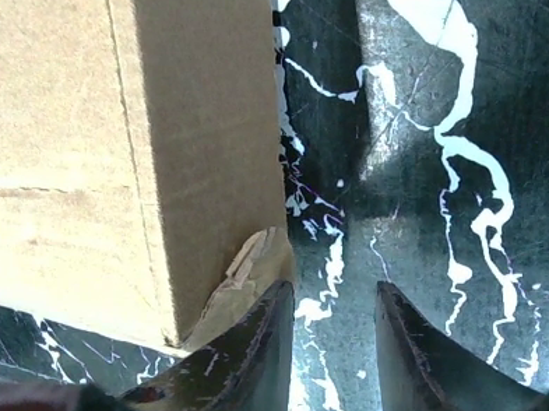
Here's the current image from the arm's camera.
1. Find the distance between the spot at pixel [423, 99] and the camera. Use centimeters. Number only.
13.6
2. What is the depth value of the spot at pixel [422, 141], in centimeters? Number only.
14.1
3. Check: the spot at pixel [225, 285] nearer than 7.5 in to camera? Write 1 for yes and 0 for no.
1
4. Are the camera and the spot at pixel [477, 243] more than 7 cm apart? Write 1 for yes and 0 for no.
1
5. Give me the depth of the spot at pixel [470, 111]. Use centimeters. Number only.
13.2
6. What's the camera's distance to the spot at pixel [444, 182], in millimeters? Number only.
143
